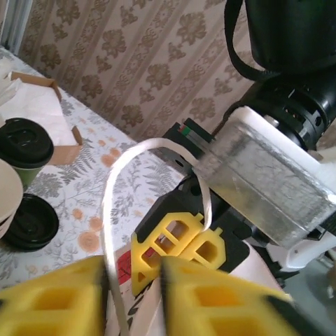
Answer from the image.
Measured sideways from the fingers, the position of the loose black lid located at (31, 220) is 15.4 centimetres to the left.
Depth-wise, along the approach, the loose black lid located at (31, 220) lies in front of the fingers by 27.5 centimetres.
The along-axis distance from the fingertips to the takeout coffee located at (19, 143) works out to 28.2 centimetres.
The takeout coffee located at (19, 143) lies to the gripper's left.
